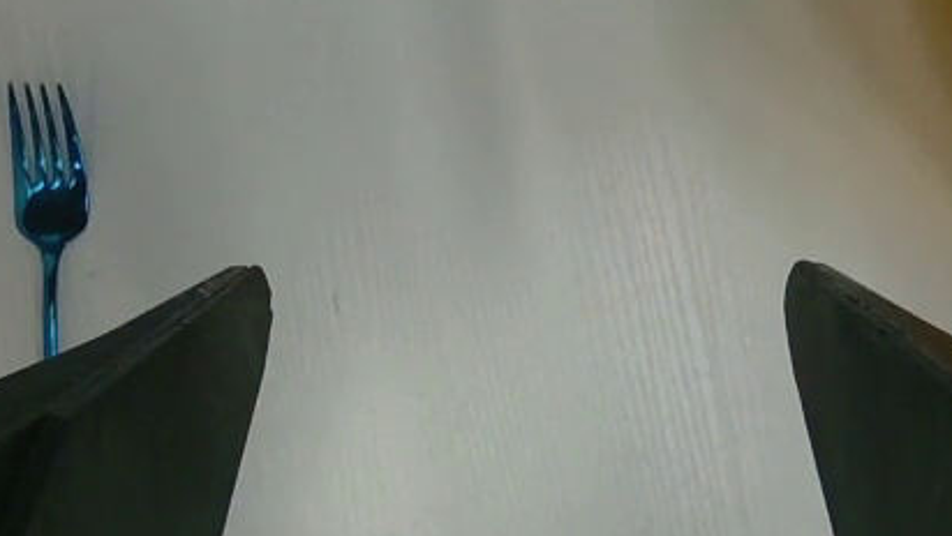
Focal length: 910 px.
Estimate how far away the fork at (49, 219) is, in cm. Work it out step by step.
Real span ≈ 2.4 cm
Opposite edges: (15, 221), (86, 217)
Span in pixels = sqrt((86 - 15)^2 + (221 - 217)^2) = 71 px
Distance from the camera = focal length * real span / span in pixels = 910 * 2.4 / 71 = 30.8 cm
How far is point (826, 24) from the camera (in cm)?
38.6
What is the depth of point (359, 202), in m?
0.34
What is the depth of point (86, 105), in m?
0.32
